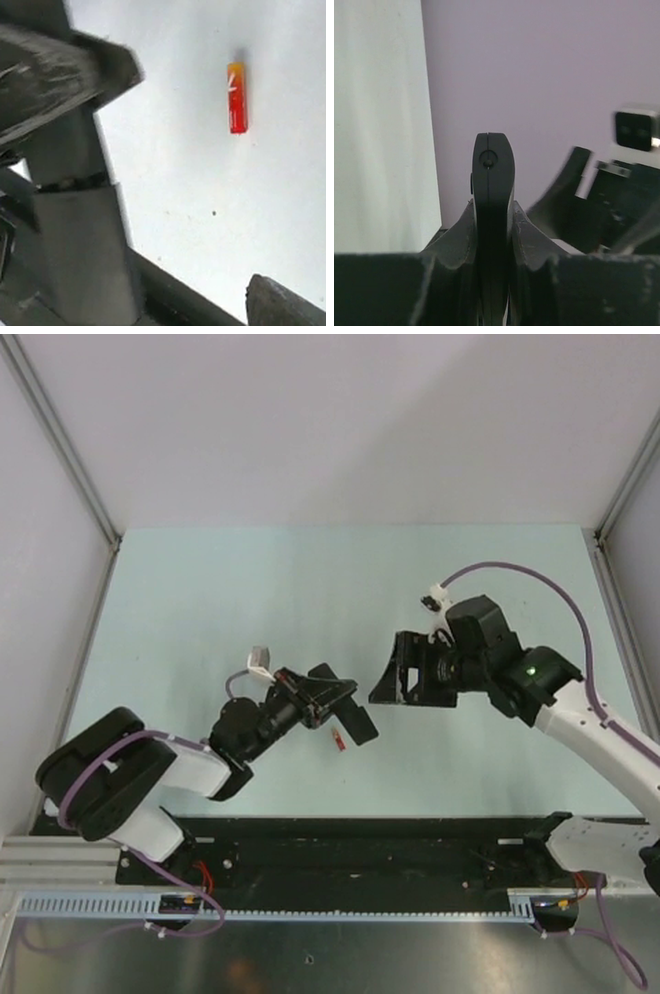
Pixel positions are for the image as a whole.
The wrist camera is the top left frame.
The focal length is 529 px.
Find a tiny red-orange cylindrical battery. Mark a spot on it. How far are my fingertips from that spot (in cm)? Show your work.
Where the fingertips would meet: at (121, 284), depth ≈ 14.9 cm
Tiny red-orange cylindrical battery: at (236, 97), depth ≈ 32.4 cm
Ahead = object depth − fingertip depth = 32.4 − 14.9 = 17.5 cm
Right of the fingertips ≈ 6.9 cm
Down from the fingertips ≈ -9.5 cm
Total distance = √(ahead² + right² + down²) = √(17.5² + 6.9² + (-9.5)²) = 21.1 cm
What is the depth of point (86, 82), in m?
0.17
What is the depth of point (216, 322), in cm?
38.4
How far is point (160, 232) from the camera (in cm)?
39.4
